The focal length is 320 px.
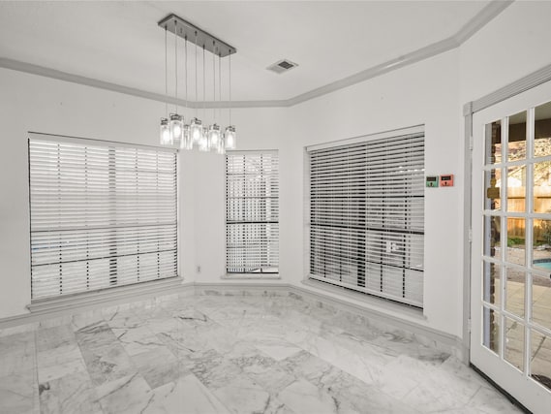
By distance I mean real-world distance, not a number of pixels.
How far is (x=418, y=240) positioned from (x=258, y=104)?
111 inches

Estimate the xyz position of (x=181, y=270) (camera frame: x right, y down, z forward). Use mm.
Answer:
(-1337, 899, 4636)

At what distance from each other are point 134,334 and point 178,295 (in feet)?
3.83

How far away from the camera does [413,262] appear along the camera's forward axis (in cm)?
328

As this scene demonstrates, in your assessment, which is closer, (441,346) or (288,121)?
(441,346)

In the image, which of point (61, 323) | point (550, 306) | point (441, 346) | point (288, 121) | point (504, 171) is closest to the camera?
point (550, 306)

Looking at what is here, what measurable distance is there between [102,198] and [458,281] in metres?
4.00

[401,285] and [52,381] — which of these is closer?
[52,381]

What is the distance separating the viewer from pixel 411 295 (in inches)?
130

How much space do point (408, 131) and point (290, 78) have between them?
1.50m

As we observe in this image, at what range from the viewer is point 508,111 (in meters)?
2.19

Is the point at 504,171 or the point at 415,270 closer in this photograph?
the point at 504,171

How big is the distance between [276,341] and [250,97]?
3.13 meters

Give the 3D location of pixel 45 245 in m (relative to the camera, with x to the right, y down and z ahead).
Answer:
(-2.54, 0.43, 3.63)

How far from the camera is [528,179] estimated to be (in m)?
2.03

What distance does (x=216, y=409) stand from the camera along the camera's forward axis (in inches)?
86.4

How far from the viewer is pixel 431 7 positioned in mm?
2395

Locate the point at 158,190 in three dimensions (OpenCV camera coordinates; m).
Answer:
(-1.59, -0.22, 4.44)

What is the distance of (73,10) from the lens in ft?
8.21

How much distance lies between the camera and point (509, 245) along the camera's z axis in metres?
2.21

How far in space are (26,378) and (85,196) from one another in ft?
6.49

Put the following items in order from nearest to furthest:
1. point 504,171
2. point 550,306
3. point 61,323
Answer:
point 550,306 < point 504,171 < point 61,323

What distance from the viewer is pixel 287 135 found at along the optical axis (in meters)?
4.54
